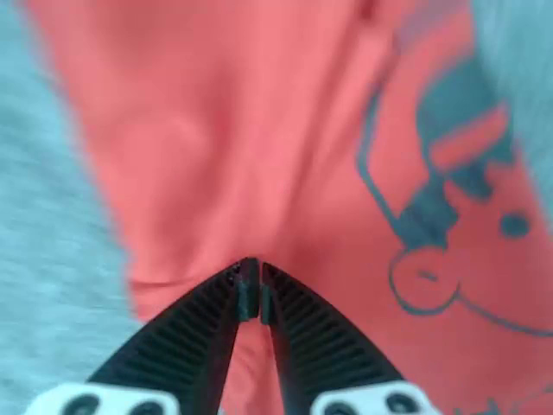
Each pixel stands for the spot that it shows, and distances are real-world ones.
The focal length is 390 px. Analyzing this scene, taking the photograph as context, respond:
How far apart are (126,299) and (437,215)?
12.3 centimetres

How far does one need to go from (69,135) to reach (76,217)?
0.030 metres

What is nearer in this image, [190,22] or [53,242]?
[190,22]

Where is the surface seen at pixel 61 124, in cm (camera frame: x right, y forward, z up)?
(-7.4, 13.0, 2.8)

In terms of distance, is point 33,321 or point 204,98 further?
point 33,321

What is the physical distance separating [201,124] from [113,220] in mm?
48

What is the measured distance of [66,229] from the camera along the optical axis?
0.468 ft

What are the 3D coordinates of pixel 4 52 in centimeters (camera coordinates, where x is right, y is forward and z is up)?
(-8.9, 12.2, 4.9)

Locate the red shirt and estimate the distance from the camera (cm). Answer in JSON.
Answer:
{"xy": [260, 130], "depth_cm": 13.2}

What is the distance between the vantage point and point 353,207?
0.143 m

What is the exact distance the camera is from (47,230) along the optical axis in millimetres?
142

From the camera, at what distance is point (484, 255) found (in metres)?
0.151

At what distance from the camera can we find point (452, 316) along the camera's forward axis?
0.523 ft

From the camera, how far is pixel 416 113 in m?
0.133

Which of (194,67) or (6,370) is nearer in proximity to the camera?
(194,67)

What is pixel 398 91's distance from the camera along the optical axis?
5.16 inches

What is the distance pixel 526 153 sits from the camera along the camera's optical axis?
0.459 feet

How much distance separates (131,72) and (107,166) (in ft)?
0.105
